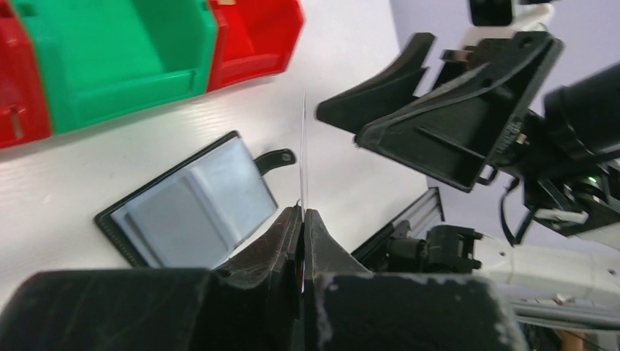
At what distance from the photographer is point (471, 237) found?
0.468m

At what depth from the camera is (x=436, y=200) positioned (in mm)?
789

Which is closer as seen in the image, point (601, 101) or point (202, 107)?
point (601, 101)

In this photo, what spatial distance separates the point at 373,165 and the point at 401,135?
1.260ft

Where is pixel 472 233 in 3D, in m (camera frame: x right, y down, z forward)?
(0.236, 0.081, 0.470)

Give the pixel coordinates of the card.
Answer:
(304, 146)

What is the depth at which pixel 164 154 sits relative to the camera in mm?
281

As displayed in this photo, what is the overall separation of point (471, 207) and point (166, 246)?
0.708m

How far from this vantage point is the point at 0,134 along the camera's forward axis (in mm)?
175

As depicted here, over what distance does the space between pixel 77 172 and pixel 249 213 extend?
0.155 m

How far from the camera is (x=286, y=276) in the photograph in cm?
7.7

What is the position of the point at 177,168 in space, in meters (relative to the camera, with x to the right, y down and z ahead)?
(-0.124, -0.010, 0.285)

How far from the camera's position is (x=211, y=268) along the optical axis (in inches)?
11.57

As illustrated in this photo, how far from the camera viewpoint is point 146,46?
0.276 metres

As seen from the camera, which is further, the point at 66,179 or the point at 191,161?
the point at 191,161

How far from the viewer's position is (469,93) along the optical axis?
0.606 ft

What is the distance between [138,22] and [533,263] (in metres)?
0.539

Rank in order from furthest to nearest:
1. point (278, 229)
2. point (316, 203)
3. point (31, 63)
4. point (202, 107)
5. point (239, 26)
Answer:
point (316, 203) > point (239, 26) > point (202, 107) > point (31, 63) > point (278, 229)
